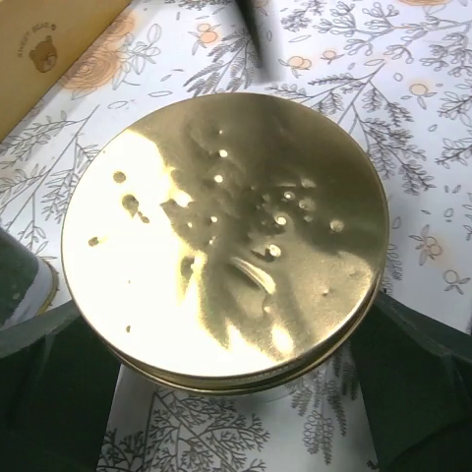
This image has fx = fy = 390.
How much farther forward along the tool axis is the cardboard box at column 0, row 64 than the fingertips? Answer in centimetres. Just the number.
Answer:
11.0
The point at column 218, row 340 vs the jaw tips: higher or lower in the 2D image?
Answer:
lower
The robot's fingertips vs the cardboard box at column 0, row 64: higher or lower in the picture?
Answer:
lower
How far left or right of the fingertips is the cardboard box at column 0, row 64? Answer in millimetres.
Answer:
122 left
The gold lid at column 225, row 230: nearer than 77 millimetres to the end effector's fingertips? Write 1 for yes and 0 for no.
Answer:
1
